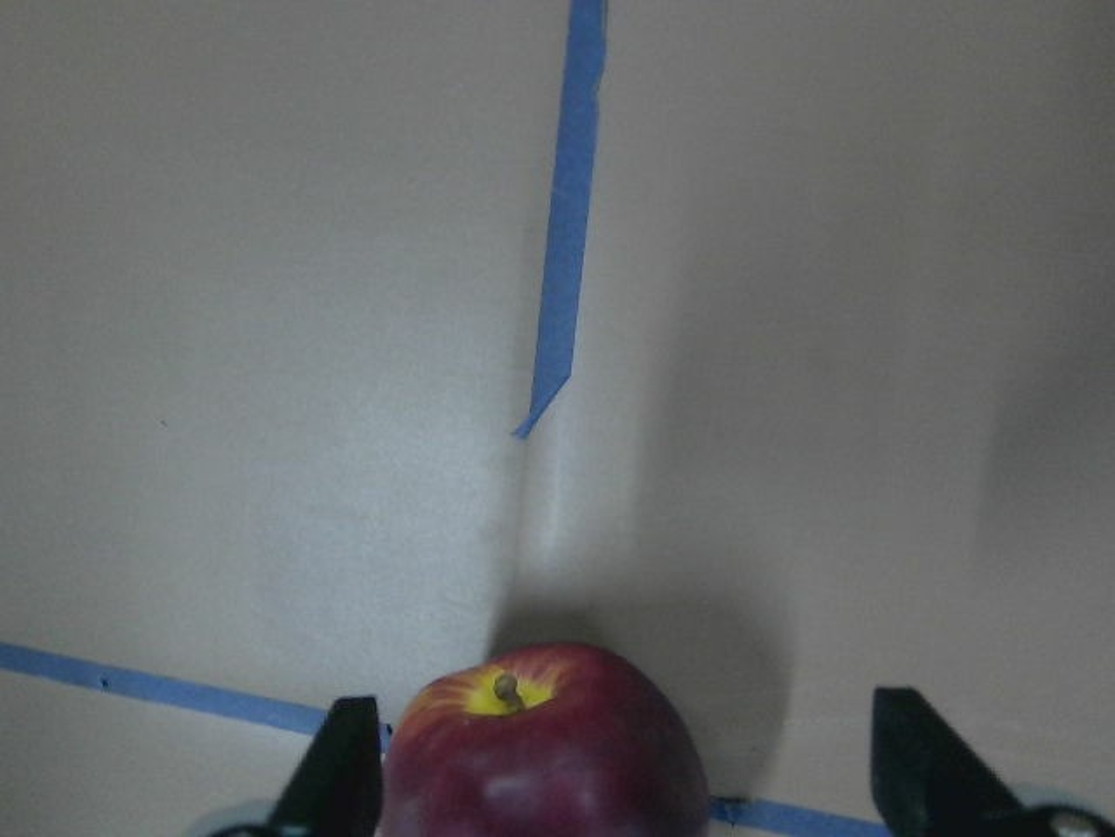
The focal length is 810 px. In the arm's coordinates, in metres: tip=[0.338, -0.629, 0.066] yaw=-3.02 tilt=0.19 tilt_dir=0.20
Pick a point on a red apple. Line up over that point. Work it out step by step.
Red apple: at (551, 740)
Spot straight below the gripper: (647, 601)
Gap right in the image ≈ -0.017 m
Gap up in the image ≈ -0.015 m
Image right, in the arm's axes = (cos(yaw), sin(yaw)) = (cos(-3.02), sin(-3.02)) = (-0.993, -0.121)
Image up, in the arm's axes = (-sin(yaw), cos(yaw)) = (0.121, -0.993)
Move = gap right × image right + gap up × image up = -0.017 × (-0.993, -0.121) + (-0.015) × (0.121, -0.993) = (0.015, 0.017) m
Goal = tip + move = (0.338, -0.629) + (0.015, 0.017) = (0.353, -0.612) m
Distance to move = √(0.015² + 0.017²) = 0.023 m
Lined up to begin with (within 0.02 m)? 0.023 ≥ 0.02, so no
